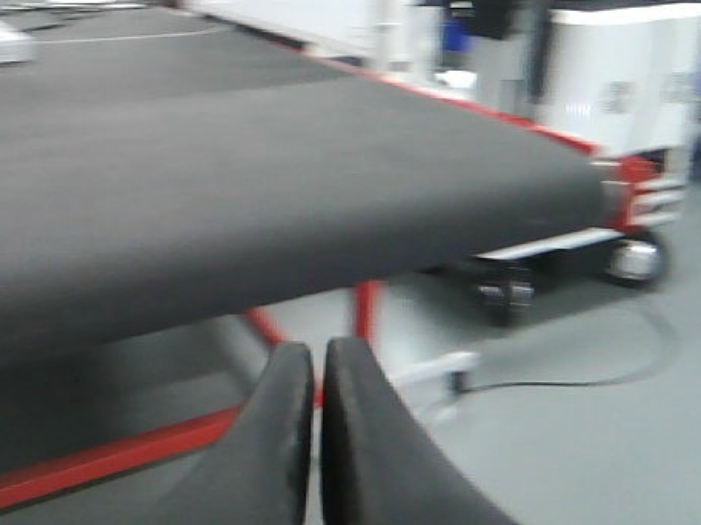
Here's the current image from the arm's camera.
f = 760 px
Identify whichever of the surface at (374, 56) and the surface at (445, 108) lies farther from the camera.
Depth comparison of the surface at (374, 56) and the surface at (445, 108): the farther is the surface at (374, 56).
Need the farther of the surface at (503, 243) and the surface at (660, 52) from the camera.
In terms of distance to the camera, between the surface at (503, 243) and the surface at (660, 52) the larger belongs to the surface at (660, 52).
Please determine how far apart the surface at (503, 243) and the surface at (445, 108) are.
The real-world distance between the surface at (503, 243) and the surface at (445, 108) is approximately 0.42 m.
For the log: distance between the surface at (581, 406) and the surface at (681, 88)?
A straight line from the surface at (581, 406) to the surface at (681, 88) would be 0.97 m long.
Which sits closer to the camera, the surface at (681, 88) or the surface at (136, 272), in this frame?
Comparing the surface at (681, 88) and the surface at (136, 272), the smaller distance from the camera belongs to the surface at (136, 272).
